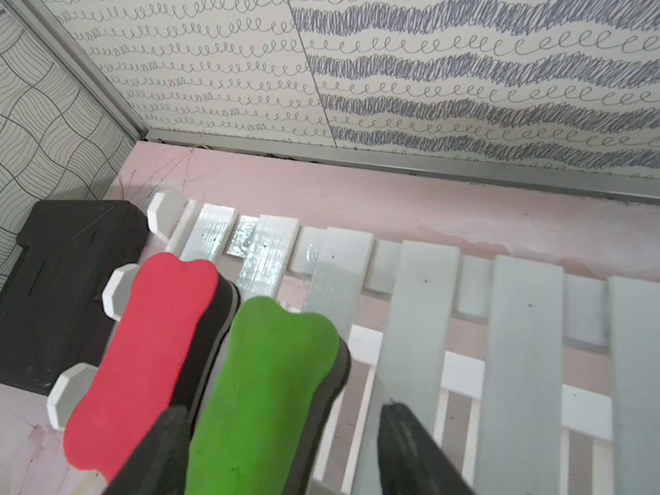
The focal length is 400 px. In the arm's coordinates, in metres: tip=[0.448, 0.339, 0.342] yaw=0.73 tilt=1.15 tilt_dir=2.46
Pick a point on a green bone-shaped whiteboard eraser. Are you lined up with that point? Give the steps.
Green bone-shaped whiteboard eraser: at (270, 343)
Where the gripper would land if lowered vertically: (303, 441)
Gap right in the picture ~ -0.010 m
Gap up in the picture ~ 0.025 m
Picture right, in the arm's axes = (cos(yaw), sin(yaw)) = (cos(0.73), sin(0.73)) = (0.745, 0.667)
Picture up, in the arm's axes = (-sin(yaw), cos(yaw)) = (-0.667, 0.745)
Move = gap right * picture right + gap up * picture up = -0.010 * (0.745, 0.667) + 0.025 * (-0.667, 0.745) = (-0.024, 0.012) m
New position = tip + move = (0.448, 0.339) + (-0.024, 0.012) = (0.424, 0.351) m
Length of the move = sqrt((-0.024)**2 + 0.012**2) = 0.027 m
Lined up (within 0.02 m)? 0.027 >= 0.02, so no
